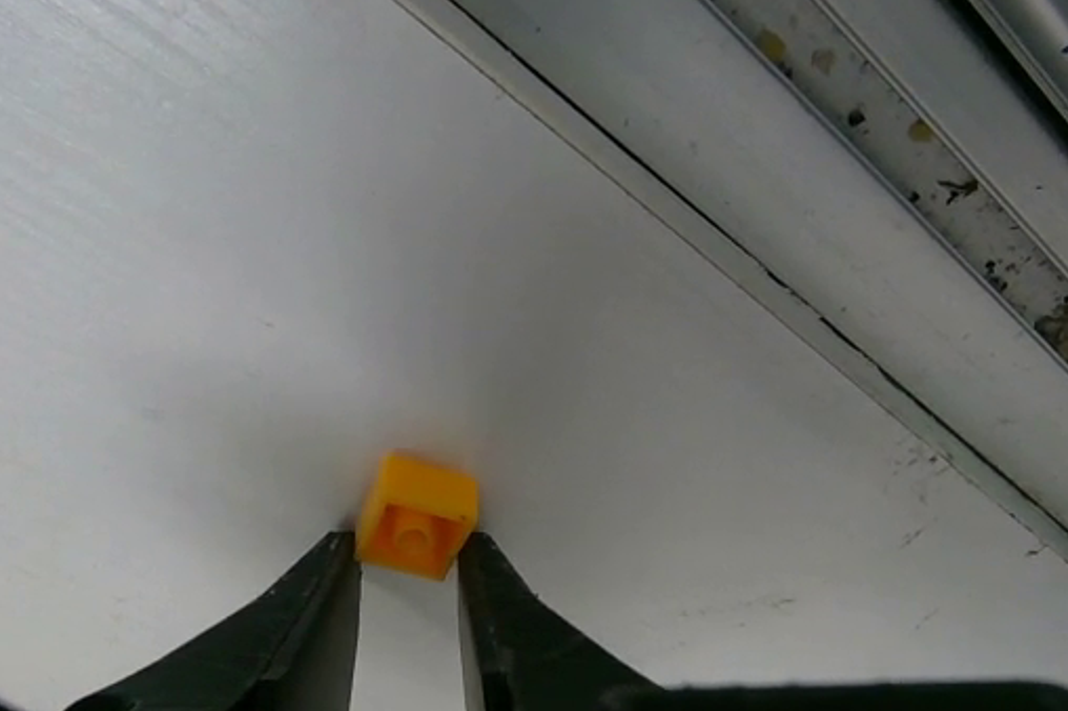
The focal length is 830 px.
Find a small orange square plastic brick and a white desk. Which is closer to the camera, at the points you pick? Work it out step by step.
Small orange square plastic brick: at (417, 514), depth ≈ 13.5 cm
White desk: at (72, 259), depth ≈ 11.3 cm
Depths: 11.3 < 13.5
Closer to the camera: white desk
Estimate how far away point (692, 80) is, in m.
0.111
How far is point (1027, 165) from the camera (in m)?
0.121
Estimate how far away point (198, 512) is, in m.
0.144
